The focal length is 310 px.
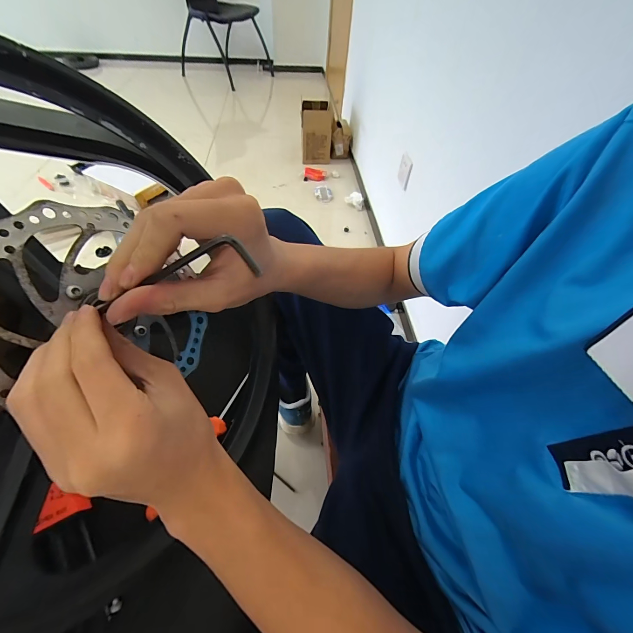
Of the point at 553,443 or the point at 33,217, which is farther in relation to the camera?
the point at 553,443

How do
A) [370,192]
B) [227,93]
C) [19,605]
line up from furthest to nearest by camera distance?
[227,93], [370,192], [19,605]

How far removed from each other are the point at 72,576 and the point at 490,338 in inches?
14.57

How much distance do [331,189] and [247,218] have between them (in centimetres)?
139.7

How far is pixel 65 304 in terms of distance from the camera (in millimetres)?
196

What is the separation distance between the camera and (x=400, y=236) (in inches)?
47.42

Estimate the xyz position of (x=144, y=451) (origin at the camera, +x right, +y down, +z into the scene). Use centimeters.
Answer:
(-8.2, 6.4, 14.5)

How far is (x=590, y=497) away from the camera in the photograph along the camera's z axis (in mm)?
202

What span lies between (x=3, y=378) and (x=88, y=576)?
0.551ft

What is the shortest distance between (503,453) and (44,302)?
0.367 metres

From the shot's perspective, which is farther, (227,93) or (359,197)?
(227,93)

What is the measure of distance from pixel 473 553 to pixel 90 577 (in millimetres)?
334

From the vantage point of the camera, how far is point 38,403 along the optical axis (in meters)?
0.144

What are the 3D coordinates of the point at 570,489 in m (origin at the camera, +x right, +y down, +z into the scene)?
(0.180, 0.122, 0.216)

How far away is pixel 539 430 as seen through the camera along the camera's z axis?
0.787 ft

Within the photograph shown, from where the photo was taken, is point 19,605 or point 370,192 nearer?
point 19,605

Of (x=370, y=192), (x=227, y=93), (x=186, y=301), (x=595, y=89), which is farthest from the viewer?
(x=227, y=93)

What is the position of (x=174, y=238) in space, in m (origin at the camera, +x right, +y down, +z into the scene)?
(-0.071, -0.039, 0.152)

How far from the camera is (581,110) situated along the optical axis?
2.134 ft

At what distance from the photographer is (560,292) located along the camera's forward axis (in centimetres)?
21.4

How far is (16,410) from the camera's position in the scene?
0.146m

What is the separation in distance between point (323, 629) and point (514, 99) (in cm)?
87.4

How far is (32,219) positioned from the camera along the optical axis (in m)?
0.189
